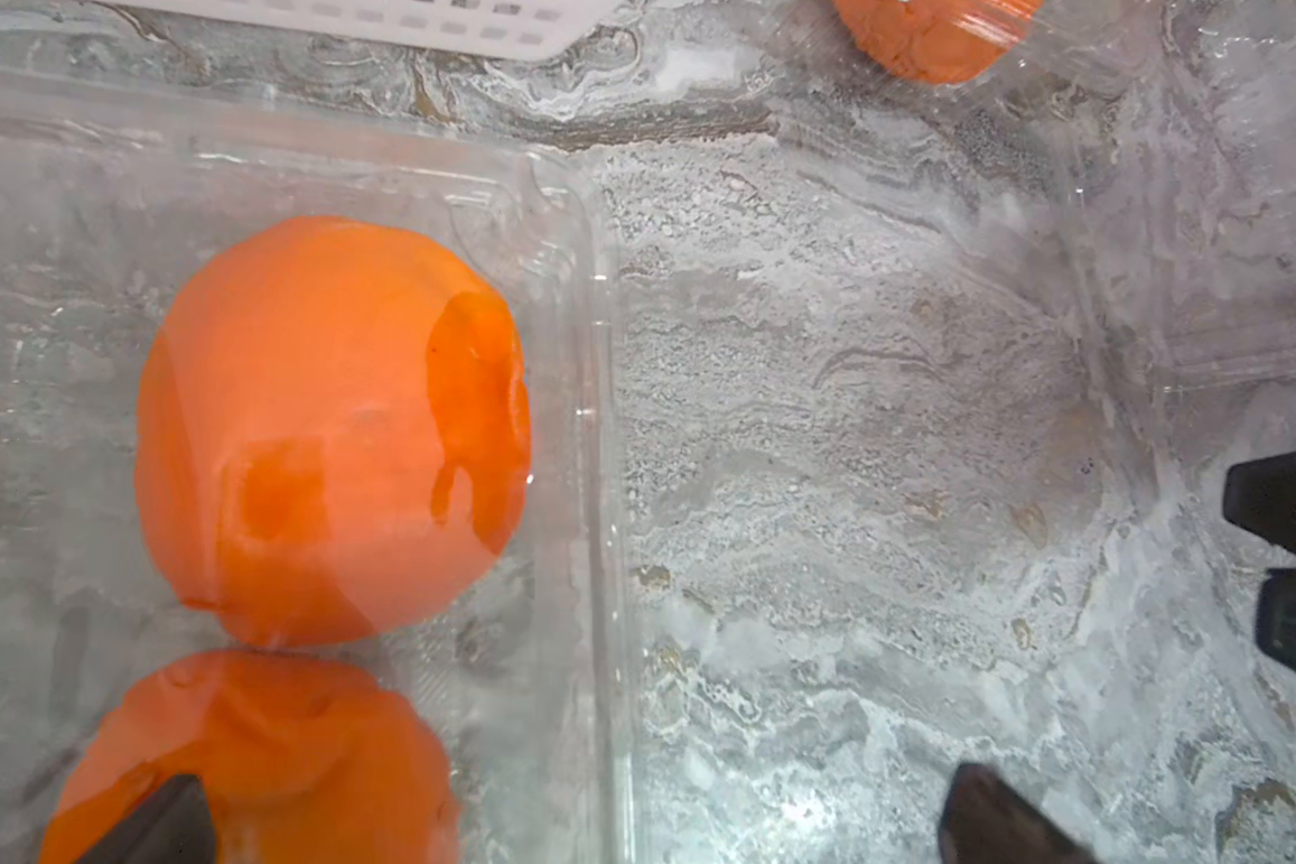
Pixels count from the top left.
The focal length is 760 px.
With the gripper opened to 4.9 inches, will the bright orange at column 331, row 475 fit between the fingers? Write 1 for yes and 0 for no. 1
